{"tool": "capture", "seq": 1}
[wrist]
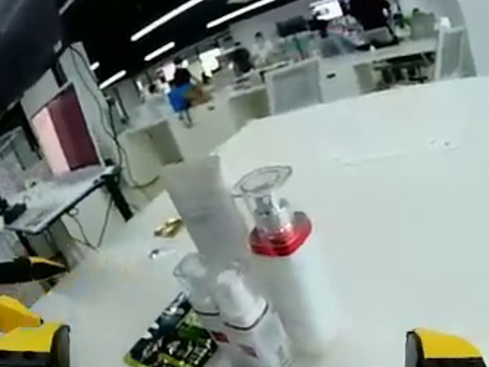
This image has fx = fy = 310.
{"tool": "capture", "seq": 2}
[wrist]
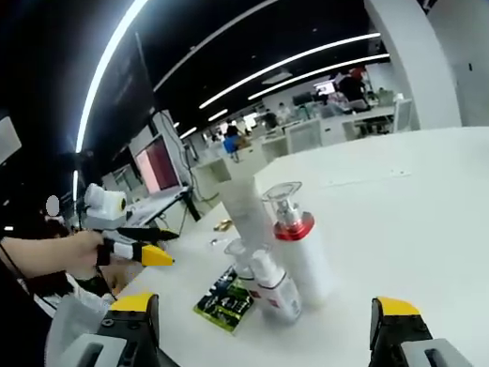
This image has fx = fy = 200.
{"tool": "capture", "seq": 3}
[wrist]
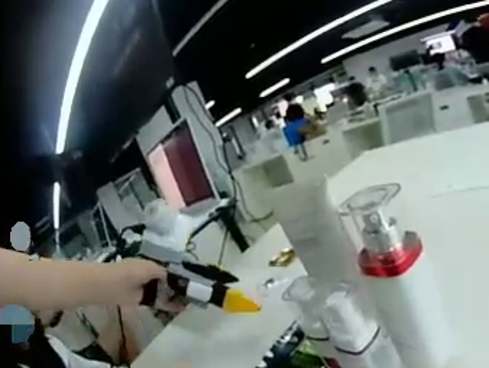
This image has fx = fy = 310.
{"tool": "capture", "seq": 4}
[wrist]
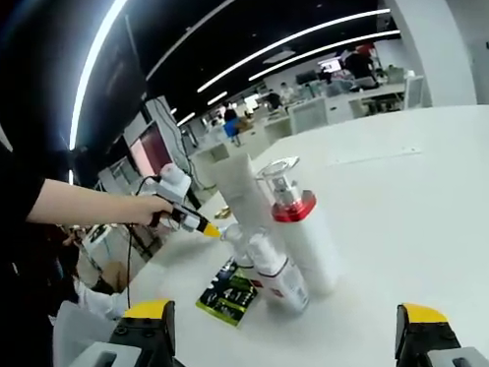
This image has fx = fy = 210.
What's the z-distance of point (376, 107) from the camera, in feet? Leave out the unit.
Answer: 8.3
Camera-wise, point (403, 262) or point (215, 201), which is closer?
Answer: point (403, 262)
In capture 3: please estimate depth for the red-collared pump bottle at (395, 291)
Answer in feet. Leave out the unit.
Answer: 0.5
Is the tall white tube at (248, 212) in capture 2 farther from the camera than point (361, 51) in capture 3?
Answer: No.
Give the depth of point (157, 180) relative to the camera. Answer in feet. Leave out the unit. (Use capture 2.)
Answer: 2.8
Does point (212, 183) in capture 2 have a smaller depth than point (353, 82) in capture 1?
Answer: No.
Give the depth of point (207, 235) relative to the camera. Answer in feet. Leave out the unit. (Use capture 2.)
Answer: 1.9
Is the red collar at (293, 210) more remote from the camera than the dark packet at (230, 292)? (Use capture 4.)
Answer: No.
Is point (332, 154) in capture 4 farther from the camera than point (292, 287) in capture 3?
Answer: Yes.
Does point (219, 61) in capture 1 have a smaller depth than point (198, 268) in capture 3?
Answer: No.
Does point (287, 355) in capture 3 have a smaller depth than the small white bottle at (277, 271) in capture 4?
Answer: No.
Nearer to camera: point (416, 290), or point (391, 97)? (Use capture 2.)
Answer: point (416, 290)
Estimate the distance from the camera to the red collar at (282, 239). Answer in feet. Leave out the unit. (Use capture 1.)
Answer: 0.7
